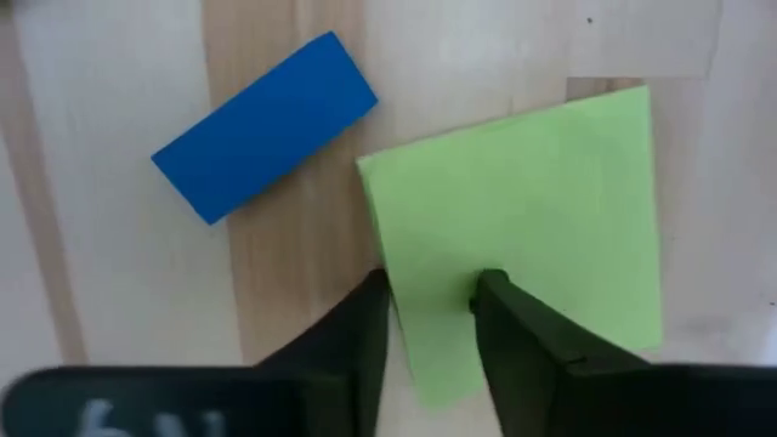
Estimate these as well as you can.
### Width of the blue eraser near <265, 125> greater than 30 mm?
no

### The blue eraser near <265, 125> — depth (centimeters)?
Approximately 7.9 cm.

